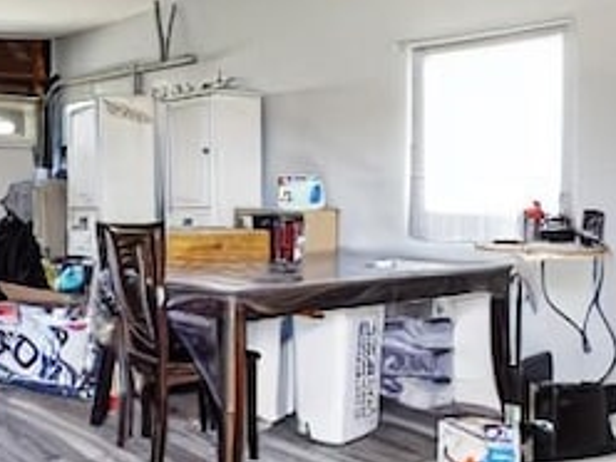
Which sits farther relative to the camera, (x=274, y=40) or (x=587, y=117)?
(x=274, y=40)

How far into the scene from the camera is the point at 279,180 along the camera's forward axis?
5.20 metres

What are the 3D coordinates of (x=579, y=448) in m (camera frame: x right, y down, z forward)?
(1.04, 0.87, 3.58)

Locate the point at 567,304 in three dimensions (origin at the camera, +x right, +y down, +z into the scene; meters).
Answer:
(1.17, 0.34, 4.15)

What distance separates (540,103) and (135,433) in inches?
99.3

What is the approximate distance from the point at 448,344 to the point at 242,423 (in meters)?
1.74

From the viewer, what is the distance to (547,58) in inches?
166

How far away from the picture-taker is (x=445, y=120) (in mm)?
4606

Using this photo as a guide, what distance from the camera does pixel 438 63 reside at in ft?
15.2

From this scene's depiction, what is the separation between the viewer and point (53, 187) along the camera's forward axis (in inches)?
245

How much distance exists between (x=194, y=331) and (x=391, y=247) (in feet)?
5.99

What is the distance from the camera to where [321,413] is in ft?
12.0

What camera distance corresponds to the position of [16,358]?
4.30 metres

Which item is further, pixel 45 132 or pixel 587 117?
pixel 45 132

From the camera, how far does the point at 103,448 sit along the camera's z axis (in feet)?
11.1

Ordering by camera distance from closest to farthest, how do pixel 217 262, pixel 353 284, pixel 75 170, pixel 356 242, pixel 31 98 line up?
pixel 353 284 → pixel 217 262 → pixel 356 242 → pixel 75 170 → pixel 31 98

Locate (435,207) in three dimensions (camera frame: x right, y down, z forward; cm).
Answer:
(66, -13, 464)

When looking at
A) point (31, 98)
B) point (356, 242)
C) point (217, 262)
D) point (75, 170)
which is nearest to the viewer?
point (217, 262)

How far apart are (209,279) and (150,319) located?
293mm

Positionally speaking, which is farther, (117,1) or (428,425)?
(117,1)

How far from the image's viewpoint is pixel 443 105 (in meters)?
4.62

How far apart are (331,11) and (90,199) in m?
2.16

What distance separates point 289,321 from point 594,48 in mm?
1858
